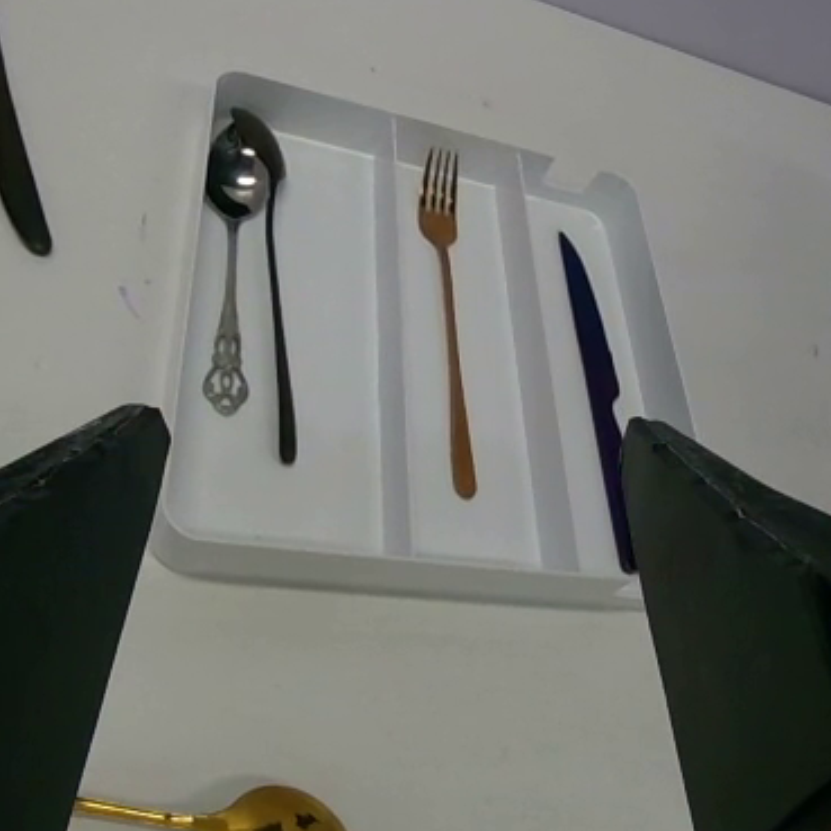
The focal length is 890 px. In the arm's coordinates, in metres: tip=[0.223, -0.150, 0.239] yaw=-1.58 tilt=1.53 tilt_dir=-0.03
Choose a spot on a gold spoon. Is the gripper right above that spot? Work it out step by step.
Gold spoon: at (275, 825)
Where the gripper would land: (143, 730)
Gap right in the picture ~ 0.048 m
Gap up in the picture ~ -0.029 m
Picture right, in the arm's axes = (cos(yaw), sin(yaw)) = (cos(-1.58), sin(-1.58)) = (-0.009, -1.000)
Picture up, in the arm's axes = (-sin(yaw), cos(yaw)) = (1.000, -0.009)
Move = gap right * picture right + gap up * picture up = 0.048 * (-0.009, -1.000) + (-0.029) * (1.000, -0.009) = (-0.029, -0.048) m
Goal = tip + move = (0.223, -0.150) + (-0.029, -0.048) = (0.194, -0.198) m
Length of the move = sqrt((-0.029)**2 + (-0.048)**2) = 0.056 m
Lined up (within 0.02 m)? 0.056 >= 0.02, so no
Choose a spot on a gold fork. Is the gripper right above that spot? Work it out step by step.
Gold fork: at (440, 172)
Where the gripper would land: (143, 730)
Gap right in the picture ~ 0.107 m
Gap up in the picture ~ 0.315 m
Picture right, in the arm's axes = (cos(yaw), sin(yaw)) = (cos(-1.58), sin(-1.58)) = (-0.009, -1.000)
Picture up, in the arm's axes = (-sin(yaw), cos(yaw)) = (1.000, -0.009)
Move = gap right * picture right + gap up * picture up = 0.107 * (-0.009, -1.000) + 0.315 * (1.000, -0.009) = (0.314, -0.110) m
Goal = tip + move = (0.223, -0.150) + (0.314, -0.110) = (0.537, -0.260) m
Length of the move = sqrt(0.314**2 + (-0.110)**2) = 0.333 m
Lined up (within 0.02 m)? 0.333 >= 0.02, so no
